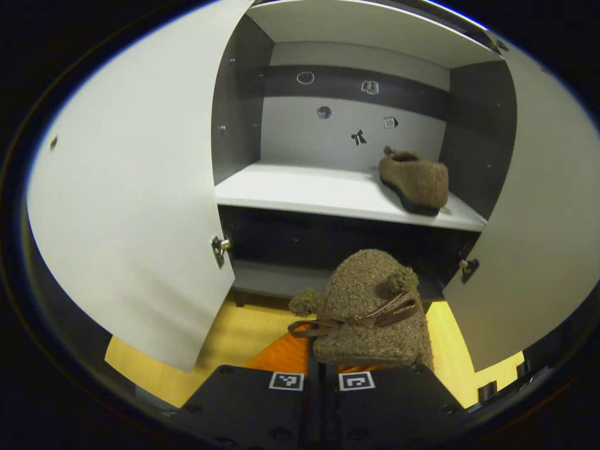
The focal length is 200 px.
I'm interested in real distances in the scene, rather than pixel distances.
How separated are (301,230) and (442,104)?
22.54 inches

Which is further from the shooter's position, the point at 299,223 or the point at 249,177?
the point at 299,223

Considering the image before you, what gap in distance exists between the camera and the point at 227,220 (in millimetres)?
354

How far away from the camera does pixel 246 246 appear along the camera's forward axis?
0.47 metres

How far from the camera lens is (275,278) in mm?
389

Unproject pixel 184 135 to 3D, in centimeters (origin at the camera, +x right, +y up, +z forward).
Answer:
(-13.5, 11.4, 17.9)

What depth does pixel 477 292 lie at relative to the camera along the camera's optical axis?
0.723 ft

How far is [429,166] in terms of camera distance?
209mm

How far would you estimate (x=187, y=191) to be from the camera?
0.21 m

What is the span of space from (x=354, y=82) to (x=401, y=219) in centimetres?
40.4

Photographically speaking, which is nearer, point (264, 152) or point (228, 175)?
point (228, 175)

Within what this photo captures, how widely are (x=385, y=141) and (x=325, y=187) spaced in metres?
0.27

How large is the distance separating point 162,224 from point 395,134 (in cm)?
52.9

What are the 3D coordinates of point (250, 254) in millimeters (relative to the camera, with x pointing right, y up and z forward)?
(-117, -78, 451)

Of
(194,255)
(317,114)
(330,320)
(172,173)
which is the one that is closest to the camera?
(330,320)

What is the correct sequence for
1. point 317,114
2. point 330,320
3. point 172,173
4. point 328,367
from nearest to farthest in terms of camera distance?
1. point 328,367
2. point 330,320
3. point 172,173
4. point 317,114

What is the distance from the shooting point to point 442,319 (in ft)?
1.23

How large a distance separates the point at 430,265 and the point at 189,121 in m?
0.56

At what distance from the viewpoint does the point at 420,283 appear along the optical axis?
14.28 inches

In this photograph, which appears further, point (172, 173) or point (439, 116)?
point (439, 116)

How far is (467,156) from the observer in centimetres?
29.4

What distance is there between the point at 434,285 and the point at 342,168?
1.284ft

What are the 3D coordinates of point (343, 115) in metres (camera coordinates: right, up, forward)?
(0.099, 0.310, 0.417)
